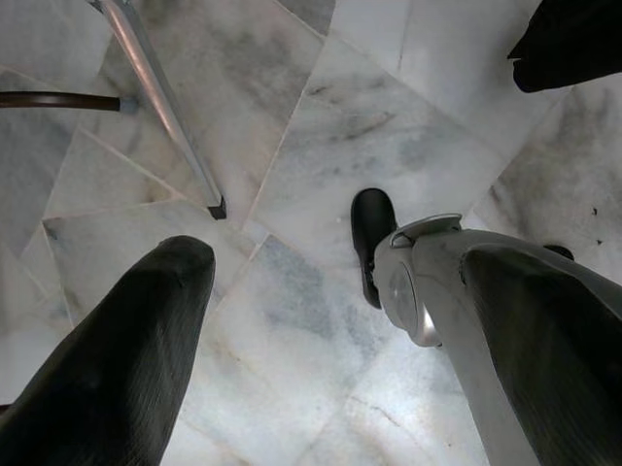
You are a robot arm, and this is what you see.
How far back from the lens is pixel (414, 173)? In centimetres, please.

Estimated at 62.5 centimetres.

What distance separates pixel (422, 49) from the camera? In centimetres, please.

That's 60.6 centimetres.

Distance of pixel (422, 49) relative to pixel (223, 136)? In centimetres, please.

Around 33.6 centimetres, point to point.

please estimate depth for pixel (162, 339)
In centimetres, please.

I'd say 6.7 centimetres.

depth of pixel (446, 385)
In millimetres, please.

Looks like 656 millimetres.

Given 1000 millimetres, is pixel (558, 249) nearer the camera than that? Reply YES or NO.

YES

